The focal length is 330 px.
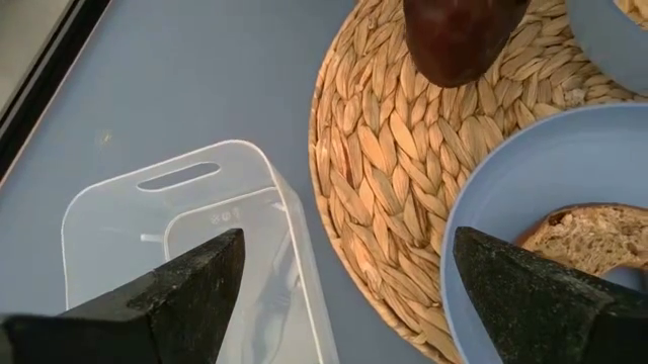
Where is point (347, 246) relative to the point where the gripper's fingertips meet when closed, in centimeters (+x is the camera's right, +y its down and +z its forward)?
(0.4, 2.3, 11.8)

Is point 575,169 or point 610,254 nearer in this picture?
point 610,254

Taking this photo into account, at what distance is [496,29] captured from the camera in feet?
0.534

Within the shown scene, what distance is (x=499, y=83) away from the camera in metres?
0.229

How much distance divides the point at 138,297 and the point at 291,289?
186mm

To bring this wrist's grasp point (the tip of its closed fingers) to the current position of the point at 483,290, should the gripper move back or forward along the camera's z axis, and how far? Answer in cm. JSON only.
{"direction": "back", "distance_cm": 1.9}

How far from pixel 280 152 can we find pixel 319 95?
5.4cm

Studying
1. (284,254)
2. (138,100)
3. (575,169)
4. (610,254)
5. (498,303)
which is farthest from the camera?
(138,100)

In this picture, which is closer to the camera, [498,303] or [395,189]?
[498,303]

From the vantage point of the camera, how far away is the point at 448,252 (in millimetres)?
184

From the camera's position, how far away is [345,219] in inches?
9.14

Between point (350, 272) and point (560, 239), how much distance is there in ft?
0.410

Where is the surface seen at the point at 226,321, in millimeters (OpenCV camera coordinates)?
(-28, 37, 89)

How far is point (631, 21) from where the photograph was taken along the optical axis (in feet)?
0.509

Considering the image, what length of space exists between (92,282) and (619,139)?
1.081 ft

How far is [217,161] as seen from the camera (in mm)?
200

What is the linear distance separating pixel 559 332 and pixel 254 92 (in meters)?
0.262

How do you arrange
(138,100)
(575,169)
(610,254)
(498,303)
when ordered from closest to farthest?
(498,303), (610,254), (575,169), (138,100)

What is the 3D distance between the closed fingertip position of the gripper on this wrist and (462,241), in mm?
33

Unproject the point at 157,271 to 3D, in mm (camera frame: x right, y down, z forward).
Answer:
(-37, 19, 72)

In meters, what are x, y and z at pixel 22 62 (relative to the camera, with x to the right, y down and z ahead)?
(-0.306, -0.124, 0.326)

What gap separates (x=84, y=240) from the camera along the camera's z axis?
0.663ft

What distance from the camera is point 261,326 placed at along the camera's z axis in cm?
23.8

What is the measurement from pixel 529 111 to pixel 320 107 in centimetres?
14.7

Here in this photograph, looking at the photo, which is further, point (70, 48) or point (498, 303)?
point (70, 48)

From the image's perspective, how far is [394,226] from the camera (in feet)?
0.732

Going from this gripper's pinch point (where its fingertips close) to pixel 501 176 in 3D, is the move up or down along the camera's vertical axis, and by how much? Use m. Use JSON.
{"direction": "up", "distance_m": 0.024}
